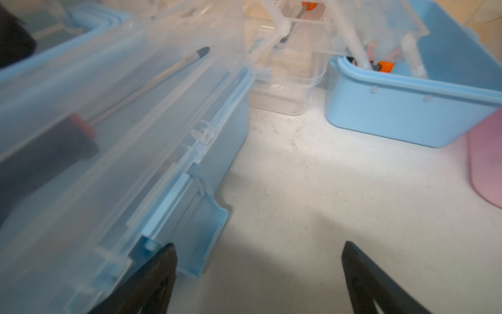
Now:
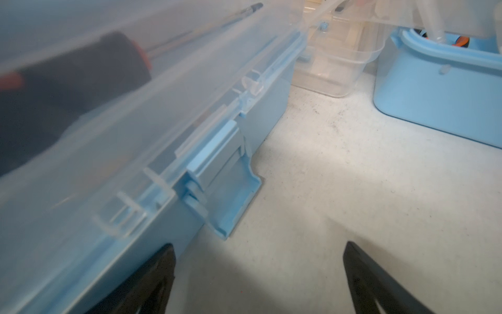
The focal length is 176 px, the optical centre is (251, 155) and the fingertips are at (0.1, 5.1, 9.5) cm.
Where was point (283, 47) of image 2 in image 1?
[231, 89]
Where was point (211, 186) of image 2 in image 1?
[173, 236]
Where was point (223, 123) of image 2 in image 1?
[176, 179]
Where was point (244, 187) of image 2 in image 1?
[211, 222]
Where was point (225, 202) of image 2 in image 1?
[193, 243]
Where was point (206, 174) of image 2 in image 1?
[164, 229]
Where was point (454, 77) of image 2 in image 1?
[383, 95]
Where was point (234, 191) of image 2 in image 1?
[202, 226]
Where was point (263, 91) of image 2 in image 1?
[215, 135]
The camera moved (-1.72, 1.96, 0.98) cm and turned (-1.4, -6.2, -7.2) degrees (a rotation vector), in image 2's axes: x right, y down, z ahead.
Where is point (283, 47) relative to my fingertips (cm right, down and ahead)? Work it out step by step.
Same point in image 1: (231, 89)
Lens distortion: small, but non-square pixels can throw off triangulation
Depth by eye: about 13.0 cm
Right of the camera: about 2.3 cm
Down from the camera: about -7.5 cm
Offset = (right, down, depth) - fingertips = (2.3, -7.5, 13.0) - (0.1, 5.1, 9.5) = (2.2, -12.6, 3.5) cm
If I closed now, would that point be between the fingertips? no
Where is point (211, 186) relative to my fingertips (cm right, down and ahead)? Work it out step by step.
Same point in image 1: (173, 236)
Lens distortion: small, but non-square pixels can throw off triangulation
Depth by eye: about 9.0 cm
Right of the camera = (x - centre x) * depth / focal length = (211 - 251) * 9.0 / 176 = -2.0 cm
Down from the camera = (y - centre y) * depth / focal length = (186 - 155) * 9.0 / 176 = 1.6 cm
Offset = (right, down, depth) - fingertips = (-2.0, 1.6, 9.0) - (0.1, 5.1, 9.5) = (-2.1, -3.5, -0.5) cm
If I closed now, would that point be between the fingertips? no
